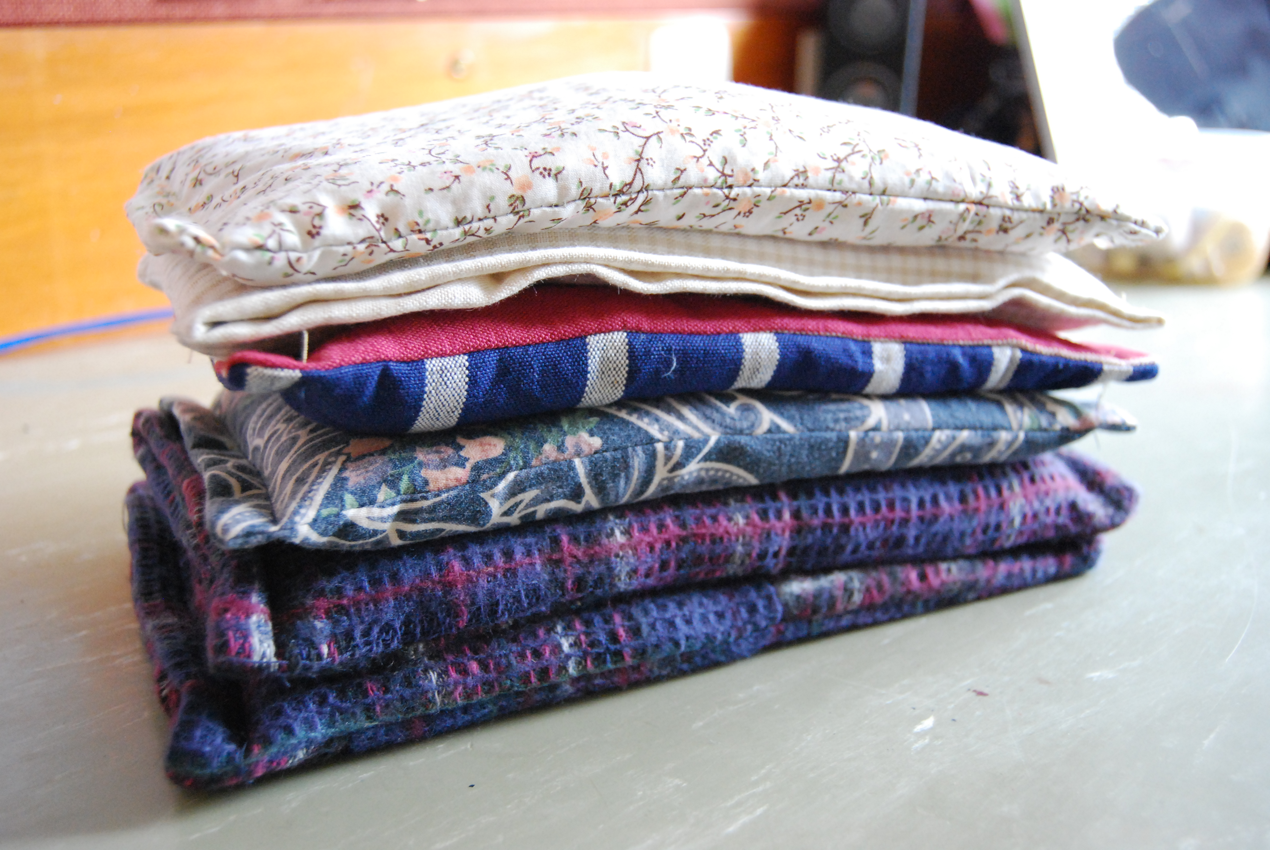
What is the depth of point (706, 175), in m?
0.36
